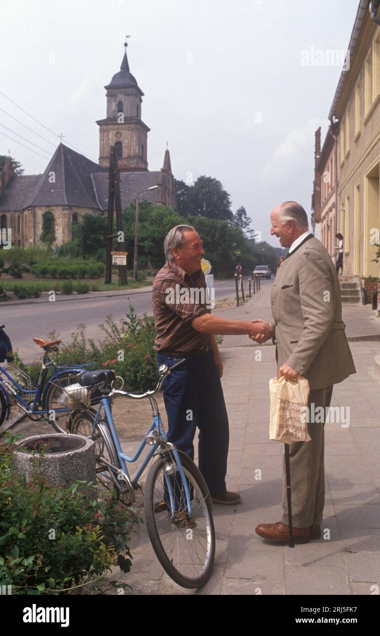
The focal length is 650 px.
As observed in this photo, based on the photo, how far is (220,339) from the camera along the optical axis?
1239cm

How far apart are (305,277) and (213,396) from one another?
3.90 ft

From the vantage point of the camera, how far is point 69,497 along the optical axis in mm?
3295

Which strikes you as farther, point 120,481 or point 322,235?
point 322,235

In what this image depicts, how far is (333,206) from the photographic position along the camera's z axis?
32219 mm

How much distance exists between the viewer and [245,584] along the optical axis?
3.35m

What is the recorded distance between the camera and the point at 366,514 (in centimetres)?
427

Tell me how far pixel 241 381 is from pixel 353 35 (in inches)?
488

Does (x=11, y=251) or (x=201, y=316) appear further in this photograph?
(x=11, y=251)

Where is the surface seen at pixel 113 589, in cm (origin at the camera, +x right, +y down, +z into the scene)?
(-39, 139, 331)

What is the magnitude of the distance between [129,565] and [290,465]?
1.11 meters

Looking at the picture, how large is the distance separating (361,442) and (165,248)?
2.96 metres

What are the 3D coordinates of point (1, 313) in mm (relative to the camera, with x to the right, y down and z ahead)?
(-6903, -159, 23656)

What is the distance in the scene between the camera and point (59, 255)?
70125 mm

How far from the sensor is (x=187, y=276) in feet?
13.4

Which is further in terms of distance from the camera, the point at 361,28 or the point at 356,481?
the point at 361,28

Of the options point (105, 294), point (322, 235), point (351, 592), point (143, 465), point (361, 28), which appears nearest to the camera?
point (351, 592)

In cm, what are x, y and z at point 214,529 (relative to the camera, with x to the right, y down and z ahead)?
(14, 124, 381)

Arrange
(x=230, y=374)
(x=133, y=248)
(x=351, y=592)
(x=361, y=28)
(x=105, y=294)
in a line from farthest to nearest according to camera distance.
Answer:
(x=133, y=248), (x=105, y=294), (x=361, y=28), (x=230, y=374), (x=351, y=592)

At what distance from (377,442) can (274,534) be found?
7.78 ft

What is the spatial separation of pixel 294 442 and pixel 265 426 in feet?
9.81

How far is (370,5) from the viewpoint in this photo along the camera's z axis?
11086 millimetres
